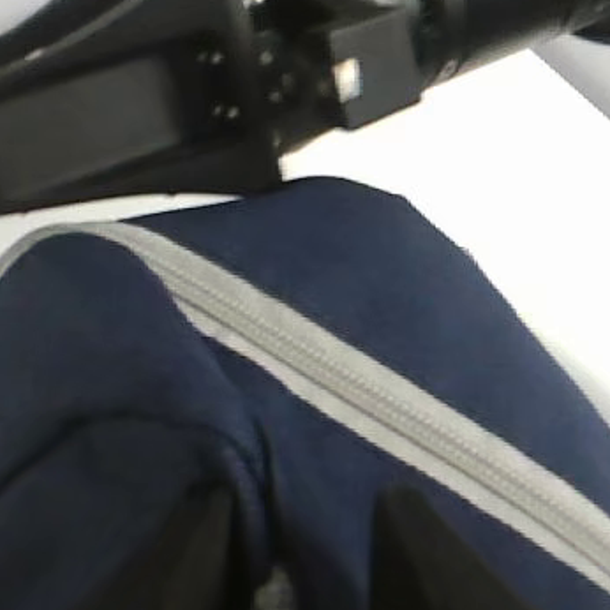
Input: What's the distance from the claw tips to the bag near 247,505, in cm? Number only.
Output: 1.7
